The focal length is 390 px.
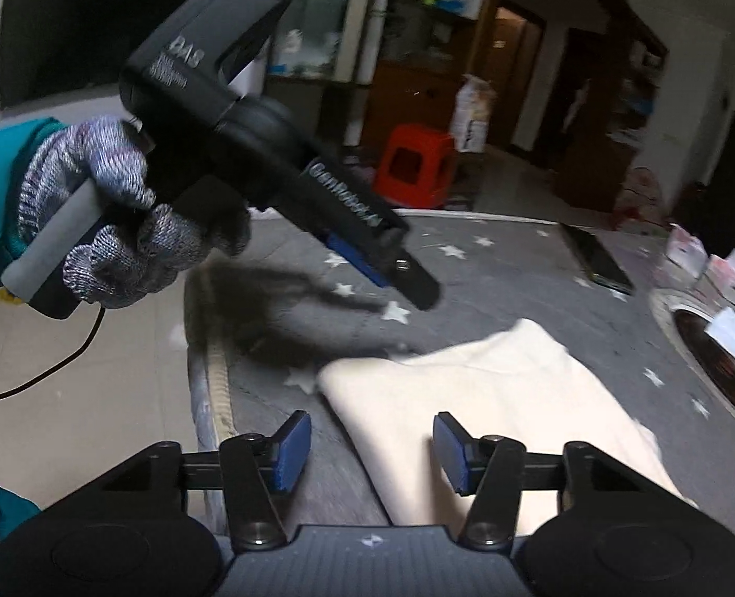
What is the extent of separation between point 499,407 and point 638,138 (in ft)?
14.71

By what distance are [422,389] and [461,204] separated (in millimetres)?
2476

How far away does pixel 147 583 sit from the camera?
0.117 feet

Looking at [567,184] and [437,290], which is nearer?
[437,290]

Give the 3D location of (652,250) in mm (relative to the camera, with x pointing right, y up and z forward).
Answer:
(588, 112, 642)

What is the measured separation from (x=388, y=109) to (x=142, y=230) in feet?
6.97

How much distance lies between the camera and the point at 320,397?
20.7 cm

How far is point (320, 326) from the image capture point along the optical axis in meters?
0.26

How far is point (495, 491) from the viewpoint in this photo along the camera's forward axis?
0.07 m

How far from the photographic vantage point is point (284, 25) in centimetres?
129.4

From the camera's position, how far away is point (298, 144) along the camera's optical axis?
13.3 centimetres

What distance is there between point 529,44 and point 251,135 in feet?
18.56

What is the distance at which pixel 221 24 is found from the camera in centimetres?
11.8

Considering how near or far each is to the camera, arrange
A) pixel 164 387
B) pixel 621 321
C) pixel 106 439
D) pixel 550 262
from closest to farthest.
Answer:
pixel 621 321, pixel 550 262, pixel 106 439, pixel 164 387

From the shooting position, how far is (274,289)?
0.28 m

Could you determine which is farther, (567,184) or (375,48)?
(567,184)

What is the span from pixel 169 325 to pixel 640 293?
1.32m

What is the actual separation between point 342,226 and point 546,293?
0.923 ft

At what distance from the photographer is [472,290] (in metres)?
0.33

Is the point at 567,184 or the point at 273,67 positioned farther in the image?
the point at 567,184

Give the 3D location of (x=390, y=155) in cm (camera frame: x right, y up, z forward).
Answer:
(11.9, 76.5, 197.3)

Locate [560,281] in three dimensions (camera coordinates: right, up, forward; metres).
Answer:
(0.212, 0.022, 0.390)

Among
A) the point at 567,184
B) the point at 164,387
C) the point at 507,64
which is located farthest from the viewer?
the point at 507,64
